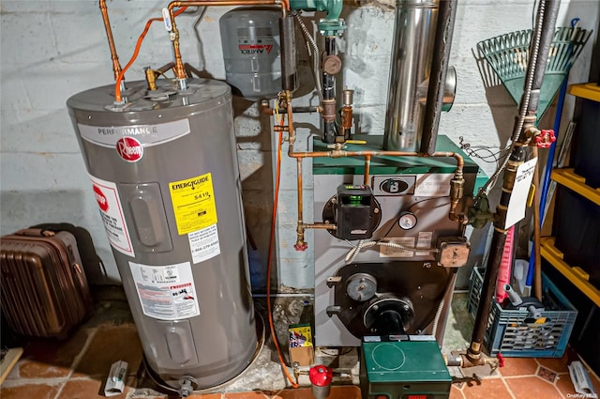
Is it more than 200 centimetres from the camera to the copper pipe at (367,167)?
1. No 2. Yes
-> 1
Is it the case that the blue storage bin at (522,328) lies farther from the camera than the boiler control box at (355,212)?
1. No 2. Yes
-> 2
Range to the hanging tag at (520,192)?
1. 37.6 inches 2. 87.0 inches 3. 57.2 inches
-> 3
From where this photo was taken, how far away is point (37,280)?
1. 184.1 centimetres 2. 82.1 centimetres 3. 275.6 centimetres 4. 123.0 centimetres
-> 1
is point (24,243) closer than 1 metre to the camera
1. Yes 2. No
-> 2
